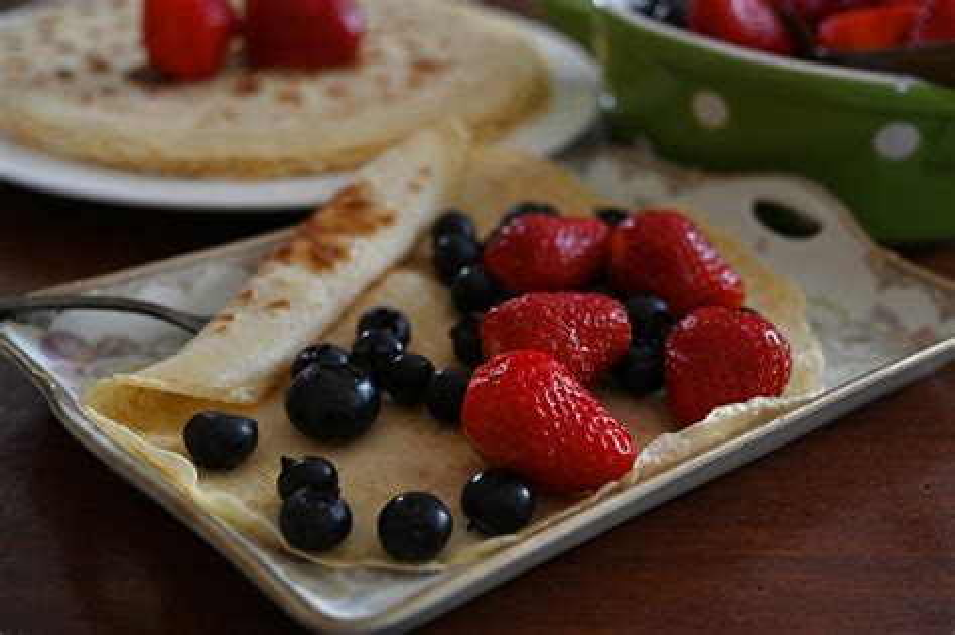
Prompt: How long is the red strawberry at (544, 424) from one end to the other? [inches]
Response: My estimate is 1.3 in.

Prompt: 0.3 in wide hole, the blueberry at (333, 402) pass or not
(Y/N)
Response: N

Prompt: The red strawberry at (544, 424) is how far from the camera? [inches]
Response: Somewhere near 14.4 in.

